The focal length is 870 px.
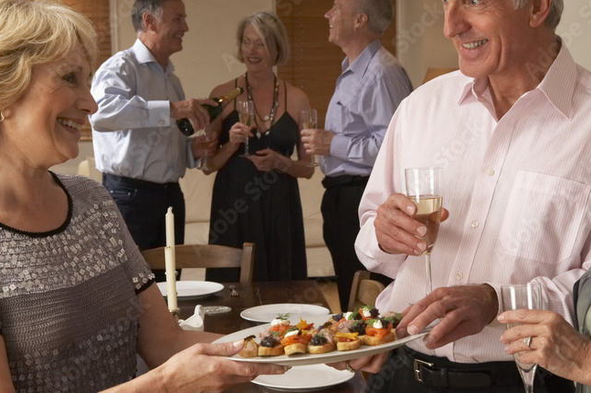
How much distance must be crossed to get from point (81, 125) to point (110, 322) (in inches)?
13.5

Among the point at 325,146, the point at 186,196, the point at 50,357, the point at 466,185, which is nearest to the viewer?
the point at 50,357

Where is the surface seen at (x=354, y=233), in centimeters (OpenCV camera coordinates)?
(29, 18, 426)

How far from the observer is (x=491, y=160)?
5.24 ft

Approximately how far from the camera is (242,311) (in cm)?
267

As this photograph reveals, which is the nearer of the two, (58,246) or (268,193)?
(58,246)

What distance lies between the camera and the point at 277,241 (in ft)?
14.7

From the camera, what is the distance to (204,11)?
8.42 metres

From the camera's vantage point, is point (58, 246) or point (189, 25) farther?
point (189, 25)

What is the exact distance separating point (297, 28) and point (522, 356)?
7.47 m

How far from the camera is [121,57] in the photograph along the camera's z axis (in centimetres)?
443

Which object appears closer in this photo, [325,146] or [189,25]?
[325,146]

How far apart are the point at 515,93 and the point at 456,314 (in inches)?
18.7

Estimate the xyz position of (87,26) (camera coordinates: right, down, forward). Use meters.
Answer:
(-0.36, -0.29, 1.51)

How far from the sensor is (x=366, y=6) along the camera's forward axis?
4303 mm

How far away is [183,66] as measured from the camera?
8.40 m

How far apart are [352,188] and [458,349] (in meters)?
2.74

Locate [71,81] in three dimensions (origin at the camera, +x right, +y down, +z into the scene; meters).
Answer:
(-0.37, -0.19, 1.47)

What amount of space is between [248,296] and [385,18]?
1999mm

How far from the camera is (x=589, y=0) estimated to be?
2.80 m

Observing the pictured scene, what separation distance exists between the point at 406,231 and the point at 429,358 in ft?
0.79

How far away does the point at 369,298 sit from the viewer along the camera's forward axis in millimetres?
2409

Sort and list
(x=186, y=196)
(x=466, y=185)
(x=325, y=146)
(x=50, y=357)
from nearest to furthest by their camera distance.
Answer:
(x=50, y=357) → (x=466, y=185) → (x=325, y=146) → (x=186, y=196)
